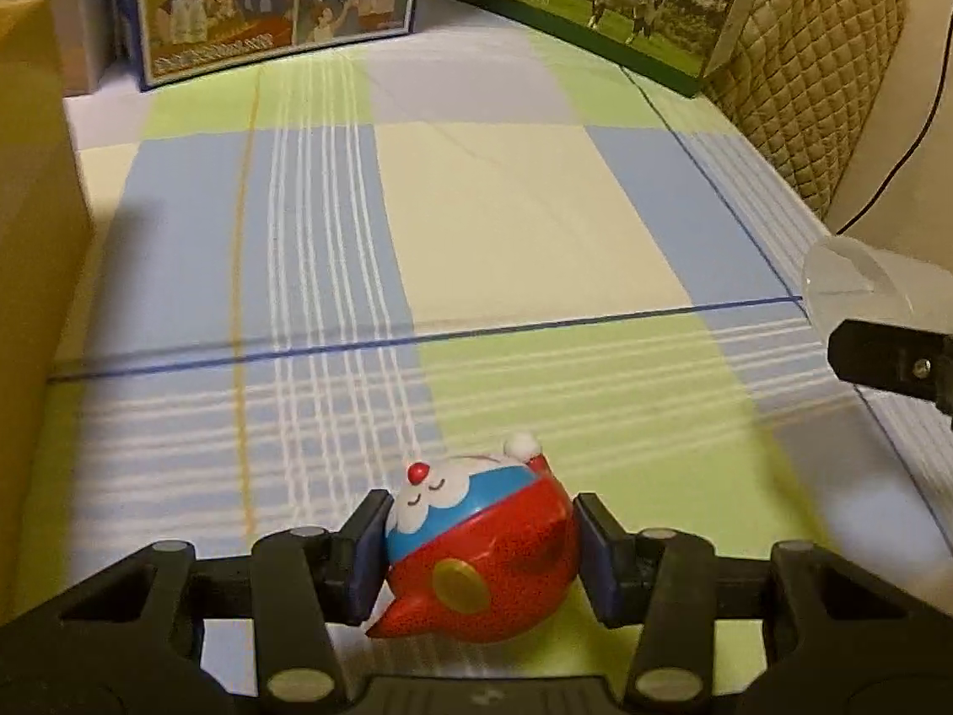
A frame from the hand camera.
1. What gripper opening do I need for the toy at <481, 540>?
4.0 centimeters wide.
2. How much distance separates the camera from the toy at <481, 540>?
Approximately 11.9 centimeters.
